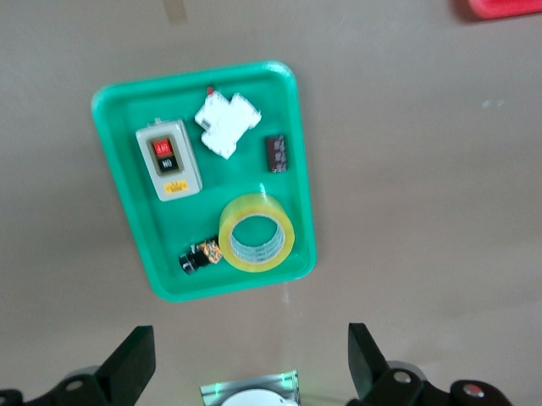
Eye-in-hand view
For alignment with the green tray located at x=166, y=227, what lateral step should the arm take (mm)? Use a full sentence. Measured left/right from the fingertips, the green tray located at x=166, y=227 sits 157 millimeters left.
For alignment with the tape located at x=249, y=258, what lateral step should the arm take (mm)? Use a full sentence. Measured left/right from the fingertips, the tape located at x=249, y=258 sits 27 millimeters left.
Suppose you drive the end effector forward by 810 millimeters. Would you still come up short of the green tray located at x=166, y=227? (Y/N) N
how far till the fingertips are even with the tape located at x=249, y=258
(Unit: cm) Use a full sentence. Depth-wise, along the approach, the tape located at x=249, y=258 lies in front of the fingers by 33.6 centimeters.
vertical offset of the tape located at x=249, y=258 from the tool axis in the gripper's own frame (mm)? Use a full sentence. For the arm to point straight at the tape located at x=249, y=258, its up/down shift in the gripper's own frame is 47 millimeters down.
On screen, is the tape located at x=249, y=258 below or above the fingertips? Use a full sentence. In the picture, the tape located at x=249, y=258 is above the fingertips.
